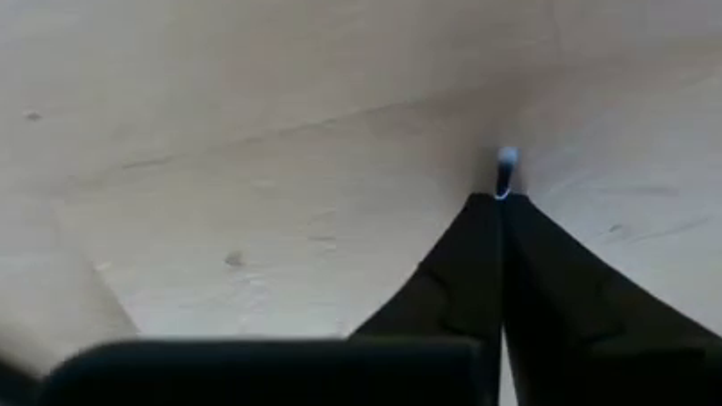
Input: What's the fingertip-to-target distance if the target is the paintbrush @ (506, 176), in centimeters?
Output: 1.1 centimetres
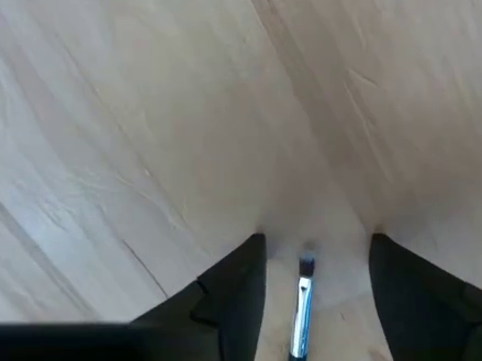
Input: What's the fingertip-to-target distance if the target is the thin dark-handled paintbrush @ (301, 315), in centimeters?
Output: 2.0 centimetres
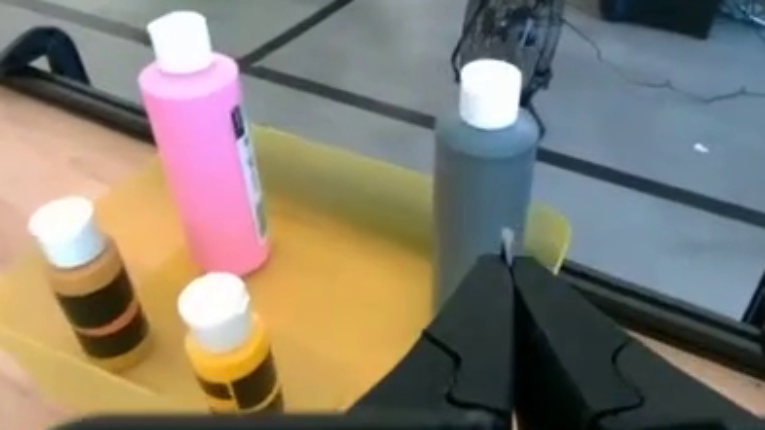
Input: What's the fingertip-to-target distance if the target is the yellow tray @ (337, 251), in centimeters?
Output: 32.4 centimetres
